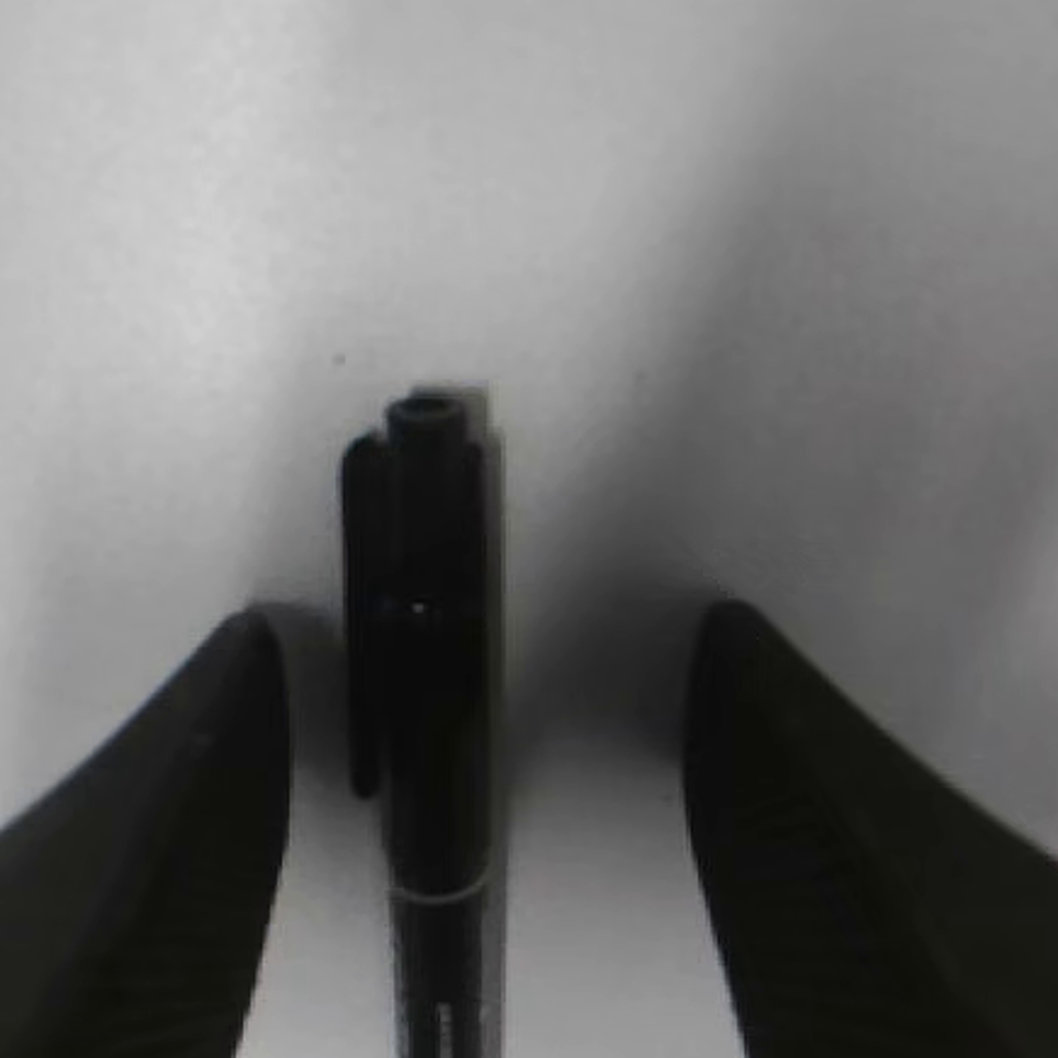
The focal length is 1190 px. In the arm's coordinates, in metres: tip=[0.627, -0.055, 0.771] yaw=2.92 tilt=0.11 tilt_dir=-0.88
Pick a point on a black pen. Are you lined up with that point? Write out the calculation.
Black pen: at (412, 485)
Going straight down, the gripper lands at: (494, 701)
Gap right in the image ≈ -0.006 m
Gap up in the image ≈ 0.028 m
Image right, in the arm's axes = (cos(yaw), sin(yaw)) = (cos(2.92), sin(2.92)) = (-0.976, 0.220)
Image up, in the arm's axes = (-sin(yaw), cos(yaw)) = (-0.220, -0.976)
Move = gap right * image right + gap up * image up = -0.006 * (-0.976, 0.220) + 0.028 * (-0.220, -0.976) = (0.000, -0.029) m
Goal = tip + move = (0.627, -0.055) + (0.000, -0.029) = (0.627, -0.084) m
Length of the move = sqrt(0.000^2 + (-0.029)^2) = 0.029 m
Lined up (within 0.02 m)? 0.029 >= 0.02, so no
